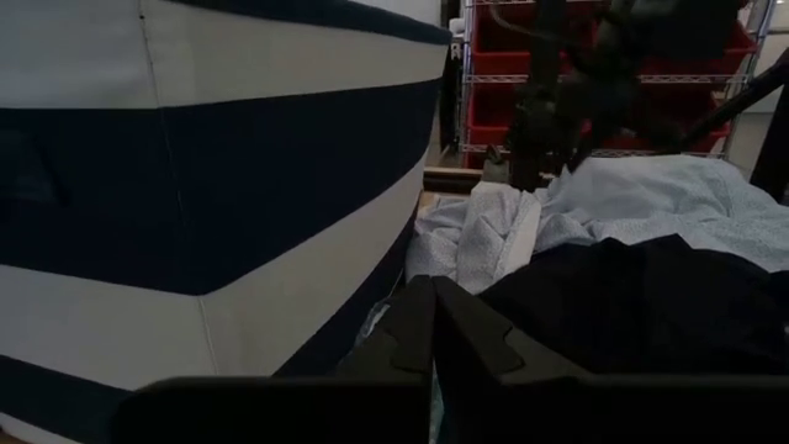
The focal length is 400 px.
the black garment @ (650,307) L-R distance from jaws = Right 14 cm.
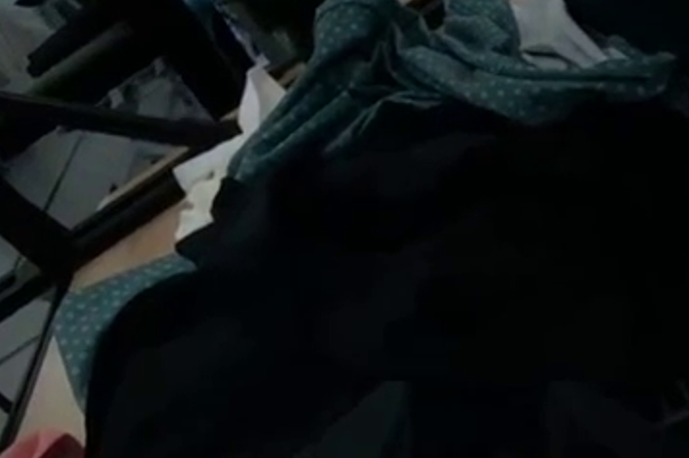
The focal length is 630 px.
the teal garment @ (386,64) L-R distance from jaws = Left 3 cm.
